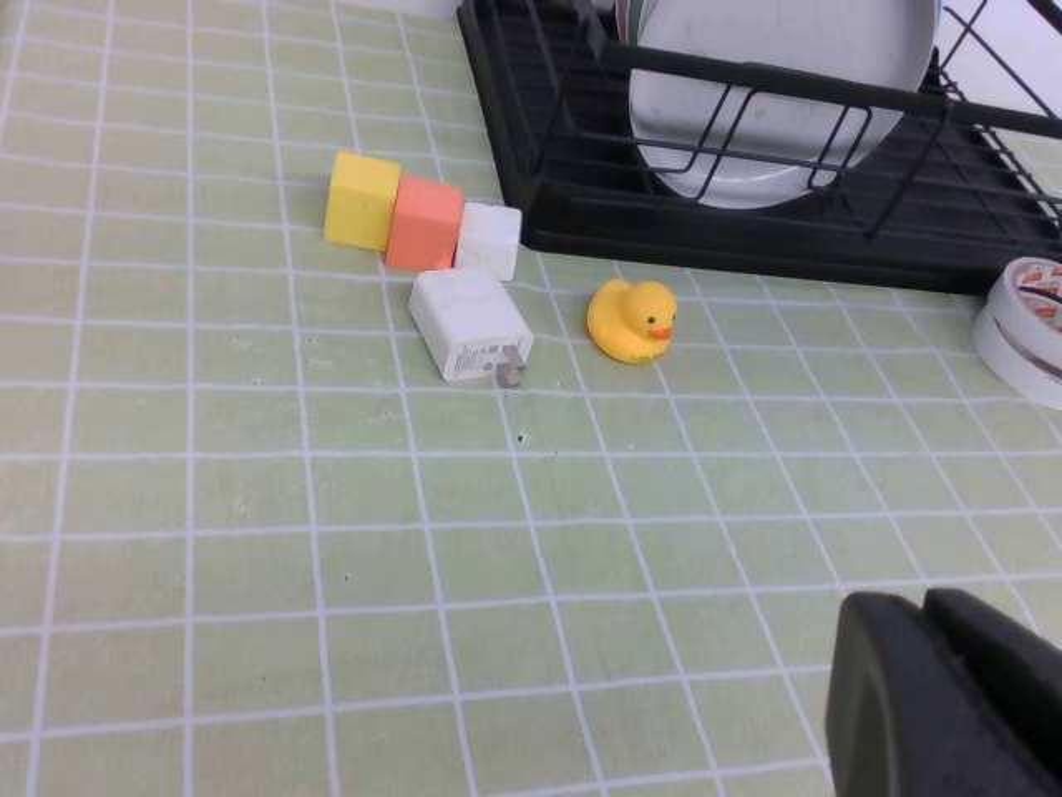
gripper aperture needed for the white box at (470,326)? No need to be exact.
5 cm
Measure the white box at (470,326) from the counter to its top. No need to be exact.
3 cm
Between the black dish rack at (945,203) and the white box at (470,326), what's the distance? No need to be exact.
41 cm
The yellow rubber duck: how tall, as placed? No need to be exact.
4 cm
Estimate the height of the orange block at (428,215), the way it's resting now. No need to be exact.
4 cm
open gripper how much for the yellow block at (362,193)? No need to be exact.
3 cm
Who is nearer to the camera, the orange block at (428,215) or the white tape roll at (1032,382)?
the orange block
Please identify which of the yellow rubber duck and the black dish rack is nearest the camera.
the yellow rubber duck
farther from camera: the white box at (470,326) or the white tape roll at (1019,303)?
the white tape roll
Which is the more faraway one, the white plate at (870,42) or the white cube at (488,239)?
the white plate
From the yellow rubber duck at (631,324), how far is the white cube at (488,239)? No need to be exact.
9 cm
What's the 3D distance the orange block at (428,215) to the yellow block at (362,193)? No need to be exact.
4 cm
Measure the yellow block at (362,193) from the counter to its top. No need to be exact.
4 cm
